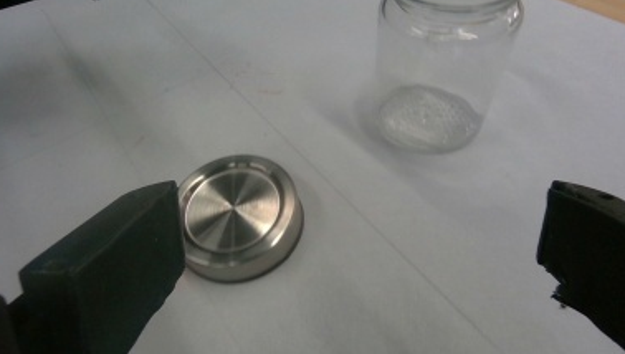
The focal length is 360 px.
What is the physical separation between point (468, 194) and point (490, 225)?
2.2 centimetres

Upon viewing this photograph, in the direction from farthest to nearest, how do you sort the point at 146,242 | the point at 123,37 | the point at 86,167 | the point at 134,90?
the point at 123,37
the point at 134,90
the point at 86,167
the point at 146,242

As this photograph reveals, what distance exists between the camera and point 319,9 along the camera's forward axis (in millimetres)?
353

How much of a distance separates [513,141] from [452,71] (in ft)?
0.256

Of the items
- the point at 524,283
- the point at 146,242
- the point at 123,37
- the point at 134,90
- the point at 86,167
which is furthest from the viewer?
the point at 123,37

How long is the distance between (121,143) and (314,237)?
0.527ft

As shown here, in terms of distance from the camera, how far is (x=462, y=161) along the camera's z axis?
0.225m

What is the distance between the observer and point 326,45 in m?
0.315

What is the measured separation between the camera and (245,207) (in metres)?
0.196

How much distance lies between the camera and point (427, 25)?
0.175 metres

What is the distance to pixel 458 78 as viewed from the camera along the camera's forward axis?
193mm

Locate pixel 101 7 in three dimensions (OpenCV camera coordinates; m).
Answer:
(-0.223, -0.180, 0.384)

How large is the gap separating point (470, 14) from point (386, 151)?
0.096 m

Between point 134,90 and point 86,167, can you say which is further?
point 134,90

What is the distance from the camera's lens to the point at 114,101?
290 mm

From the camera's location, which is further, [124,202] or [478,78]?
[478,78]

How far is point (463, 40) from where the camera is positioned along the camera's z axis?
17.6 cm

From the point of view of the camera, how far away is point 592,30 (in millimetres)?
296

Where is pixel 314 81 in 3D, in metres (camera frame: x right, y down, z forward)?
(0.002, -0.076, 0.285)

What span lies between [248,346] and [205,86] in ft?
0.666

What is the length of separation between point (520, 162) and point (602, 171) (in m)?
0.048

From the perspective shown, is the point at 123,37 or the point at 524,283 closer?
the point at 524,283

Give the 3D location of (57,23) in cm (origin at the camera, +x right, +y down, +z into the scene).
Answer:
(-25.8, -15.5, 36.9)
